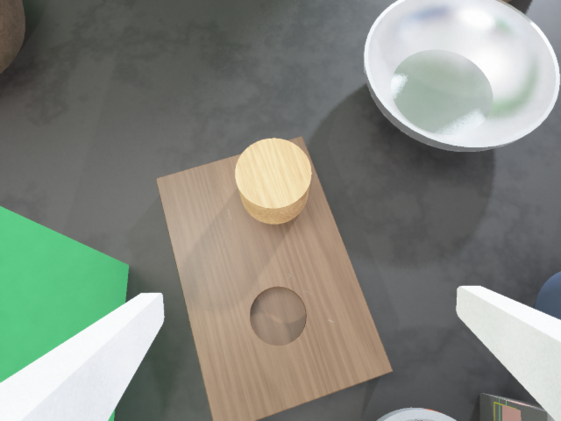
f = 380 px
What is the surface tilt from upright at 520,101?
Approximately 45°
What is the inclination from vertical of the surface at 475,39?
Approximately 49°
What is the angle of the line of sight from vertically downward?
Approximately 18°
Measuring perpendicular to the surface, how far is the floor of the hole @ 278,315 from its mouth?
Approximately 0.3 inches
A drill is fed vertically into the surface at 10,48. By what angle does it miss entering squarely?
Approximately 65°
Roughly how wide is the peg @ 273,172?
Approximately 1.6 inches
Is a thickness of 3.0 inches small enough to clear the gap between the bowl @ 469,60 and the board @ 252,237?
Nope
